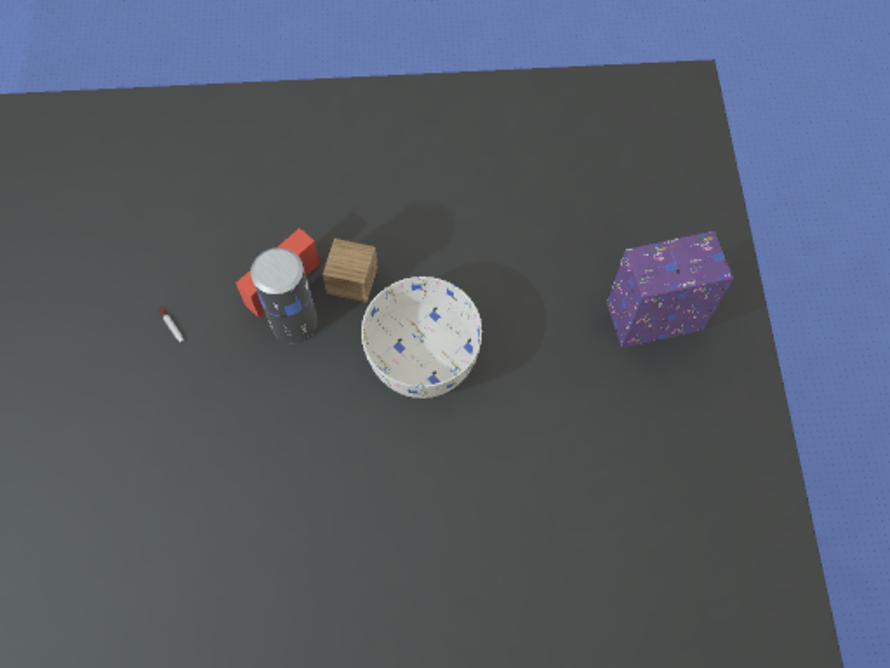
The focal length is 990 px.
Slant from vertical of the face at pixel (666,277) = 90°
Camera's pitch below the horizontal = 66°
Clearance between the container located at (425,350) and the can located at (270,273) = 59 mm
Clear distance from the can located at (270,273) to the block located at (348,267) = 25 mm
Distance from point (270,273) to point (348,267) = 123 mm
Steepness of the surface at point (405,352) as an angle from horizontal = 0°
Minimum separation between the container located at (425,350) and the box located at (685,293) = 154 mm
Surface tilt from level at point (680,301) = 90°
